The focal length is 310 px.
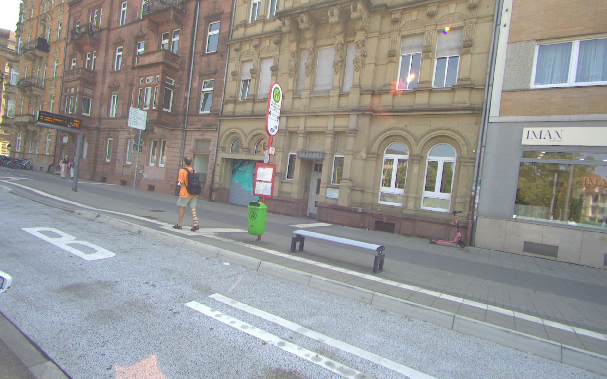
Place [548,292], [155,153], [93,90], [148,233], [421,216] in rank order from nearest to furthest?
[548,292] → [148,233] → [421,216] → [155,153] → [93,90]

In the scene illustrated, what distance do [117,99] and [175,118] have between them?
35.6ft

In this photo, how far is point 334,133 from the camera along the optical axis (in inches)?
552

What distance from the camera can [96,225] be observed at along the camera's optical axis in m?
7.50

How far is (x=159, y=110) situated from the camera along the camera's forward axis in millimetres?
19282

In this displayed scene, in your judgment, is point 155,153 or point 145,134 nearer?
point 145,134

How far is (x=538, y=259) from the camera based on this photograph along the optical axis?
983 cm

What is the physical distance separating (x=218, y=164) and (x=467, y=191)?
13.0 m

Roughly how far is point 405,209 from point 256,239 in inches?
284

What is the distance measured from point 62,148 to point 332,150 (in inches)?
1149

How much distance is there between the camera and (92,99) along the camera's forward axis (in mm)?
25909

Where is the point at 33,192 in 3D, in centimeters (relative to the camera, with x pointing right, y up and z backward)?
(-1063, 22, -1221)

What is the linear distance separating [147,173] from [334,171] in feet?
46.4

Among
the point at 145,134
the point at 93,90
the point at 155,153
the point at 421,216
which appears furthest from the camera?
the point at 93,90

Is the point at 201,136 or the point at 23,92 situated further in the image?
the point at 23,92

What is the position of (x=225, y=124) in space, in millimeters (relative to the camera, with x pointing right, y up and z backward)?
(-4571, 4063, -18005)

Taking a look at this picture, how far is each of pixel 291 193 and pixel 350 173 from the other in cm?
322

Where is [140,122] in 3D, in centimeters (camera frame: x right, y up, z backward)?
(-906, 401, -1717)

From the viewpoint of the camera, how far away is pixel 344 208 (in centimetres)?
1334

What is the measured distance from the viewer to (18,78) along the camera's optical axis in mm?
35894

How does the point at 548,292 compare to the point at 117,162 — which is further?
the point at 117,162

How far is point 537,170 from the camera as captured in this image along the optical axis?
14953 mm

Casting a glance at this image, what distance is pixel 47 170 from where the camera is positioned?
30.0 meters
